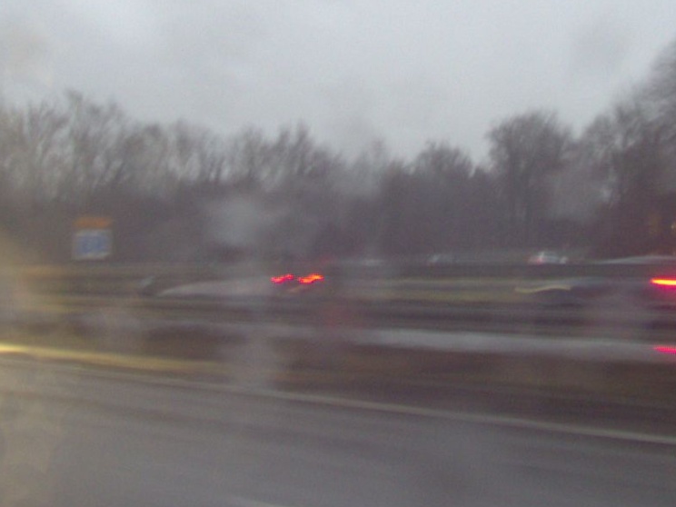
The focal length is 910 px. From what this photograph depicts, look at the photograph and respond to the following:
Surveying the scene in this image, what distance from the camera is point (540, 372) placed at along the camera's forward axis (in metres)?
9.82

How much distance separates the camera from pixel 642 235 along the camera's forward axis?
31.7 ft

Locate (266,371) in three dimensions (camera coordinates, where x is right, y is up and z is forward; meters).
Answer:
(-0.92, -1.46, 11.50)

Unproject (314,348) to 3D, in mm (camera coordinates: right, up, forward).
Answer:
(-335, -1306, 12817)

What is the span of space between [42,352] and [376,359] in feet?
21.0

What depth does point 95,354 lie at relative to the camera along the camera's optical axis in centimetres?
1381

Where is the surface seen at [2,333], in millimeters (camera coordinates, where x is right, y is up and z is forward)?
(-6178, -1435, 16439)

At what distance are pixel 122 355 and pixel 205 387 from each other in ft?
10.0

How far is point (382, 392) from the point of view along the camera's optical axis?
34.4 ft

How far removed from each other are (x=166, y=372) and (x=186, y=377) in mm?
432

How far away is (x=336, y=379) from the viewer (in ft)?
35.6

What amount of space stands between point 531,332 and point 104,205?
33.4 meters

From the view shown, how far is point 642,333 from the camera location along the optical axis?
372 inches

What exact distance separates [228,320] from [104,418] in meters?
28.9

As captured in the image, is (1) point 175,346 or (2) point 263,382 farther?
(1) point 175,346

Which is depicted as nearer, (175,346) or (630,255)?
(630,255)

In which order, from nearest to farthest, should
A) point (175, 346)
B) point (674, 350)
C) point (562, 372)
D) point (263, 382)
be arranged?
point (674, 350)
point (562, 372)
point (263, 382)
point (175, 346)

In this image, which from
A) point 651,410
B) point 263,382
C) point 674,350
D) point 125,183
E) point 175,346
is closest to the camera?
point 651,410

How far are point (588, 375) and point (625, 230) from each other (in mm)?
1593

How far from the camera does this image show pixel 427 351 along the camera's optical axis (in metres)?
11.1

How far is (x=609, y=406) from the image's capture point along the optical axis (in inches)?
346

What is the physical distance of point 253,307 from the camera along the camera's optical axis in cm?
1284

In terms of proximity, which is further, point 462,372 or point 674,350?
point 462,372
